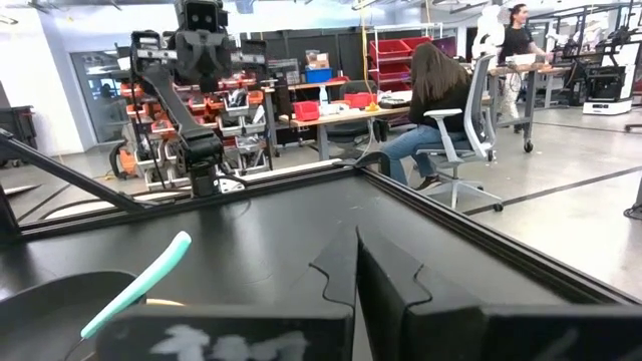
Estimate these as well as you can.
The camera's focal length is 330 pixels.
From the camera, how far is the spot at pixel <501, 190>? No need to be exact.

102 inches

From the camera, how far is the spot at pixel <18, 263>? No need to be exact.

21 inches

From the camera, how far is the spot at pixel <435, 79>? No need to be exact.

82 inches

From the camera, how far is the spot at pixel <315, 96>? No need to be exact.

142 inches

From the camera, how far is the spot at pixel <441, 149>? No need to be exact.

89 inches

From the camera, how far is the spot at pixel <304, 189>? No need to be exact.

30 inches

